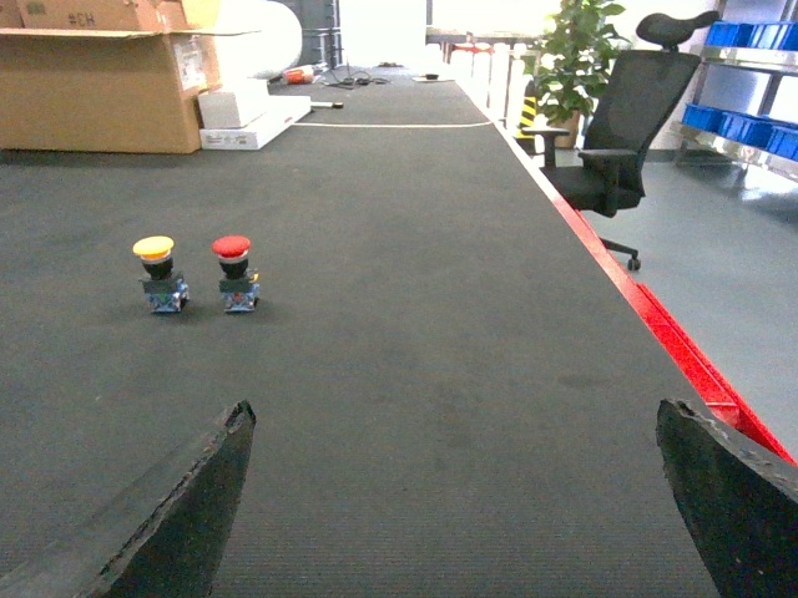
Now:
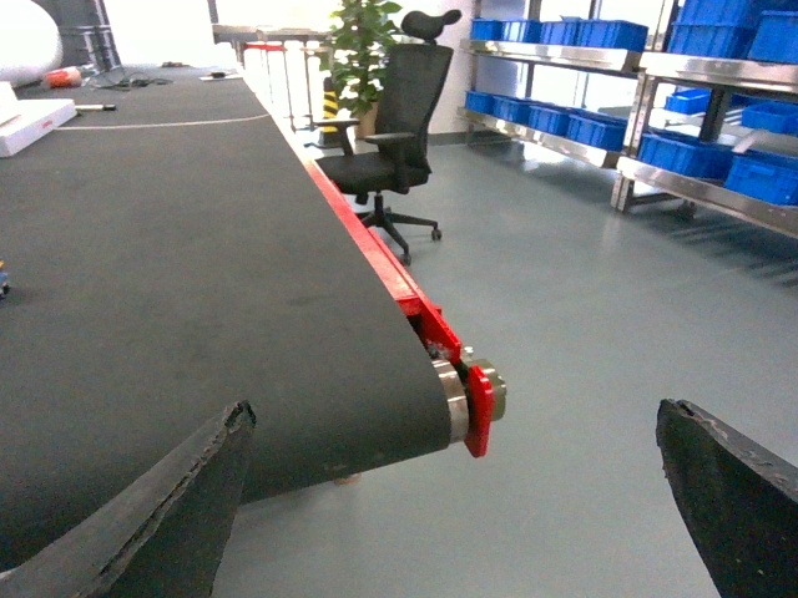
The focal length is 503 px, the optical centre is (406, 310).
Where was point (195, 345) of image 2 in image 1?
[455, 422]
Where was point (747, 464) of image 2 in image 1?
on the gripper
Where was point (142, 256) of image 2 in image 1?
[382, 280]
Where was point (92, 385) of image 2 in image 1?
[345, 455]
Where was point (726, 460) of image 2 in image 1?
on the gripper
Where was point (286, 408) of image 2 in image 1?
[588, 560]
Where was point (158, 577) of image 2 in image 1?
on the gripper
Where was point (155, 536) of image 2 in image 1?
on the gripper
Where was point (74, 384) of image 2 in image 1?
[325, 448]
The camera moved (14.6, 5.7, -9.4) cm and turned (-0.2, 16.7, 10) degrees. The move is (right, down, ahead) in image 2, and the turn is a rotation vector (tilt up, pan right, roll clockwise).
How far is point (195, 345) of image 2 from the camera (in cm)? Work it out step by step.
Match in image 1: (455, 422)
Lens distortion: small
With the camera's turn undone = (455, 422) rotated by (0.2, -16.7, -10) degrees = (327, 424)
Shift in x = 327 - 195 = 132 px
Pixels from centre = 327 - 406 = -79 px
Depth = (focal length * move right - pixels from centre * move ahead) / shift = (503 * 14.6 - (-79) * (-9.4)) / 132 = (7343.8 - 742.6) / 132 = 6601.2 / 132 = 50.0 cm
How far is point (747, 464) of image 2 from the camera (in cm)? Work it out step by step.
Match in image 1: it moves with the camera, so can't triangulate
Estimated depth: about 7.9 cm
